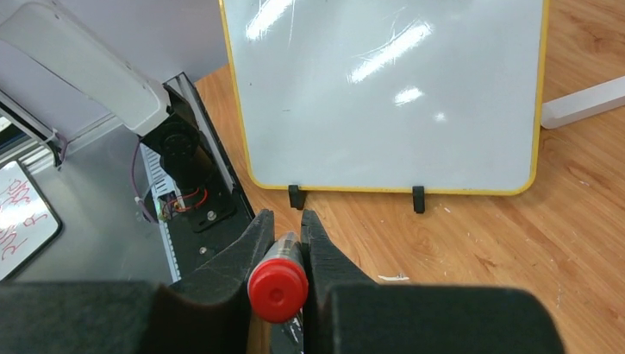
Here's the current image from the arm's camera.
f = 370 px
Would you say the surface at [265, 119] or the surface at [378, 27] is farther from the camera?
The surface at [265, 119]
Work out how far the surface at [119, 103] is from the camera's viewpoint. Report lengths in millimeters.
421 millimetres
hey which is further back, the surface at [167, 203] or the surface at [5, 26]
The surface at [167, 203]
From where this photo was taken, how far away is the surface at [619, 254] in millimeters?
374 millimetres
I'd like the distance from the camera to the surface at [178, 140]. Report lengths in millimeters.
475 millimetres
dist the surface at [167, 203] to the surface at [619, 254] in millimeters?
572 millimetres
In the actual world, the surface at [378, 27] is how far from the surface at [265, 119] in millimeters?
179 millimetres
